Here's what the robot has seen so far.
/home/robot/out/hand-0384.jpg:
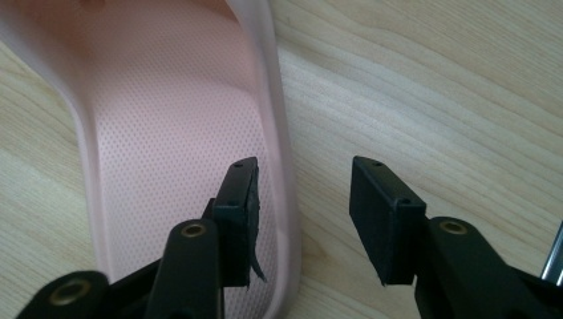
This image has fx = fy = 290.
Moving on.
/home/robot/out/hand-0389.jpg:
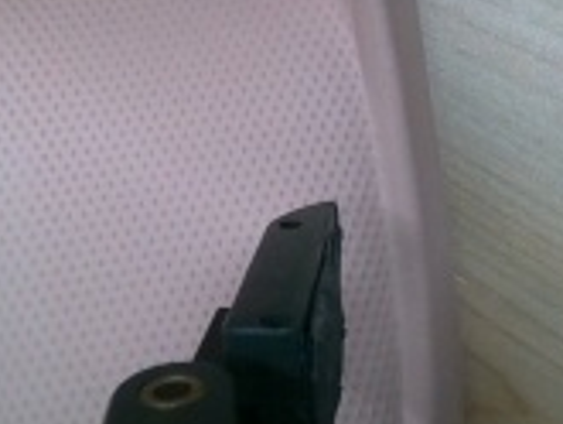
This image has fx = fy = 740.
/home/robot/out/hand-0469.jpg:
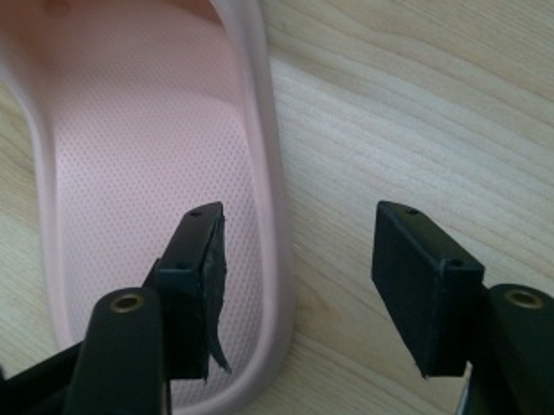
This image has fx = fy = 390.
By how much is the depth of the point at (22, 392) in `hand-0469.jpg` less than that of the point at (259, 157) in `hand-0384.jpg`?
2.4 inches
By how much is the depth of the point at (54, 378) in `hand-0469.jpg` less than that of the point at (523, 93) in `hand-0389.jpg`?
3.2 inches
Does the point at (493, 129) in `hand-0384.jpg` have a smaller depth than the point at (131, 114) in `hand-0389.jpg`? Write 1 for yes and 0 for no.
0
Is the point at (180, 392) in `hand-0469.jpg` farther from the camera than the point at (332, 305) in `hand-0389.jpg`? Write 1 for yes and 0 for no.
1
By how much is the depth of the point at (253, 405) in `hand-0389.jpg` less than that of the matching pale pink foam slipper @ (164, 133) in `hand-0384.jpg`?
1.9 inches
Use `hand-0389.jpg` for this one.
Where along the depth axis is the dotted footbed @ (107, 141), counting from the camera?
about 4.8 inches
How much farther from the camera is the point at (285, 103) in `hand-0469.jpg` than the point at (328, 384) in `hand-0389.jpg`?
3.6 inches
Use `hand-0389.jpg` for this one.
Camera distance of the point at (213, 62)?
about 4.9 inches
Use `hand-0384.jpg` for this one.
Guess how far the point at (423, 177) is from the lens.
about 6.0 inches
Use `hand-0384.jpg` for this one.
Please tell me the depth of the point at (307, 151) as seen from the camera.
about 6.0 inches
